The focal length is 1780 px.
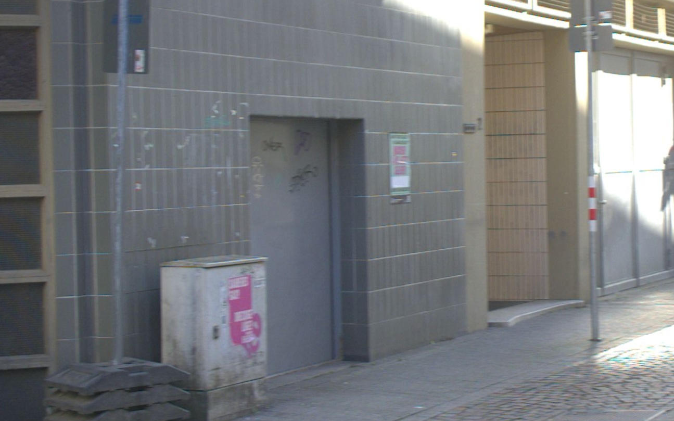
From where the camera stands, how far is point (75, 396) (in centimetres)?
1030

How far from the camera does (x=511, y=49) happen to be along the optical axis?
19353 millimetres

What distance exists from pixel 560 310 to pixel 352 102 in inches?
205

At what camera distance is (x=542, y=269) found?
1929 centimetres

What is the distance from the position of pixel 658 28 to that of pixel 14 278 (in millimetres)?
13399

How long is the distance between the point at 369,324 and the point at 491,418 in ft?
8.64

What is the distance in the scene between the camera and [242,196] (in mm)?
12087

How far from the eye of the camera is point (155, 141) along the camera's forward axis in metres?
11.0

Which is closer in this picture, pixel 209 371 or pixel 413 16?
pixel 209 371

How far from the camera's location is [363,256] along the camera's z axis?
14125mm

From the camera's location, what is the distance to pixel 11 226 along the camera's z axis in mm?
10609

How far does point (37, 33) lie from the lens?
10.6 meters

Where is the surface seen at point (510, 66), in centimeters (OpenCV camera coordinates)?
(189, -155, 1938)

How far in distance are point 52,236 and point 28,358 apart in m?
0.75

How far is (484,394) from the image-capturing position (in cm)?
1267

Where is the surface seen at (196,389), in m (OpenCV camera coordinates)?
(-0.86, 1.09, 10.94)

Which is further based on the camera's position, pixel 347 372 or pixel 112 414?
pixel 347 372

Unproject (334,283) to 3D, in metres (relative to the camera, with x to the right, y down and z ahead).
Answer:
(-0.02, 0.57, 14.11)

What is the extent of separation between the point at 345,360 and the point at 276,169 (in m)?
1.88

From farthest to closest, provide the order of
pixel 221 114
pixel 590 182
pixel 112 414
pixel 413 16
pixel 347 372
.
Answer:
pixel 590 182, pixel 413 16, pixel 347 372, pixel 221 114, pixel 112 414

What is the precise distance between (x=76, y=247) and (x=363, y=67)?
390cm

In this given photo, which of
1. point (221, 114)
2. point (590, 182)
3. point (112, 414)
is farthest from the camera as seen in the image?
point (590, 182)

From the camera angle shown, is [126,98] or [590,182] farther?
[590,182]
